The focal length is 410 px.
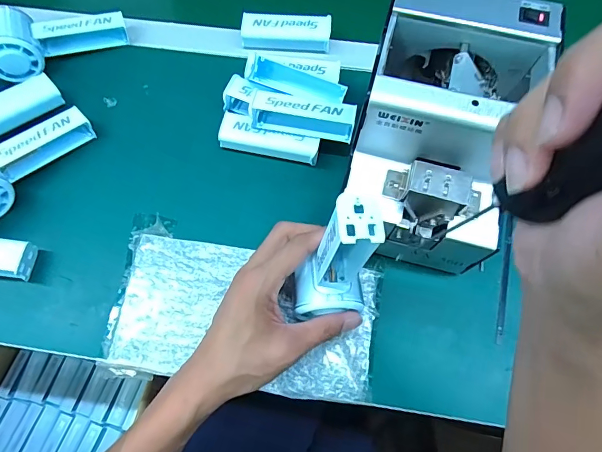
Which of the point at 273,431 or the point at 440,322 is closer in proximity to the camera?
the point at 440,322

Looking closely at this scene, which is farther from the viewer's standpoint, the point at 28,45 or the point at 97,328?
the point at 28,45

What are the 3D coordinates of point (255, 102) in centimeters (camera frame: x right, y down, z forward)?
(-4.4, -11.7, 38.9)

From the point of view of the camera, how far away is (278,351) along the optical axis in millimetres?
301

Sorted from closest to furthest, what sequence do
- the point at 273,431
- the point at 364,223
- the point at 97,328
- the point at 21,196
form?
1. the point at 364,223
2. the point at 97,328
3. the point at 21,196
4. the point at 273,431

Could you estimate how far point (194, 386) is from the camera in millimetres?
298

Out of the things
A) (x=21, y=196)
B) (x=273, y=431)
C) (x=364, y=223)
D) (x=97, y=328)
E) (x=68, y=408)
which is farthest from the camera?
(x=68, y=408)

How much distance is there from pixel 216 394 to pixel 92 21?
1.400 feet

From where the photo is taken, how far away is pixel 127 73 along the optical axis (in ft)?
1.524

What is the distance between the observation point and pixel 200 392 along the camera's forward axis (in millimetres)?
295

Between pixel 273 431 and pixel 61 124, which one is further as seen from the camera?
pixel 273 431

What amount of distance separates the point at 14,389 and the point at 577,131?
1.021 meters

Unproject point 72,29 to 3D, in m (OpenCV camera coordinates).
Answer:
(-0.257, -0.220, 0.448)

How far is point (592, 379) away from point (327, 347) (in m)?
0.216

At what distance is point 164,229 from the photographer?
0.396m

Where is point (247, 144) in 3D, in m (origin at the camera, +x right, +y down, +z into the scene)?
(-0.055, -0.082, 0.415)

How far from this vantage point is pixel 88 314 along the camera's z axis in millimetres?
366

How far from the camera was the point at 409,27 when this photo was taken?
0.326 meters

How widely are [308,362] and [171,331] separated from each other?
0.403 feet

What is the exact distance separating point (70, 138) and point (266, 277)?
273 mm

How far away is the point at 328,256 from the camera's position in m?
0.323

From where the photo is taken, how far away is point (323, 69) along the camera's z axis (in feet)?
1.450

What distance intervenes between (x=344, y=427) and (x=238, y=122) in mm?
389
